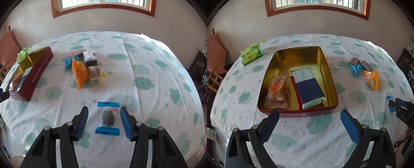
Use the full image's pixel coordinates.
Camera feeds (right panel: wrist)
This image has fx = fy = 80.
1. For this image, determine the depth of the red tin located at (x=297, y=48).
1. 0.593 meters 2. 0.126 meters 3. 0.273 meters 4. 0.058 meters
3
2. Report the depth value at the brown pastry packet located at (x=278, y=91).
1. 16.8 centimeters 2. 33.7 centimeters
1
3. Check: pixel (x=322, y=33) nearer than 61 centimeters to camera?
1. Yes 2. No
2
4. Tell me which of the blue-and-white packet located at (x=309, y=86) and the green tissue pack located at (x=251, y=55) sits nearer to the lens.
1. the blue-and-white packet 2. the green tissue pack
1
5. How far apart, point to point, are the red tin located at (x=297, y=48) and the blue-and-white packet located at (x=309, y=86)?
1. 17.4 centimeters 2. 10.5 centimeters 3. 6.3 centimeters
1
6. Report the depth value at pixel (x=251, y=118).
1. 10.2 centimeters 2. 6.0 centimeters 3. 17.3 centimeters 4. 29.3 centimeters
3
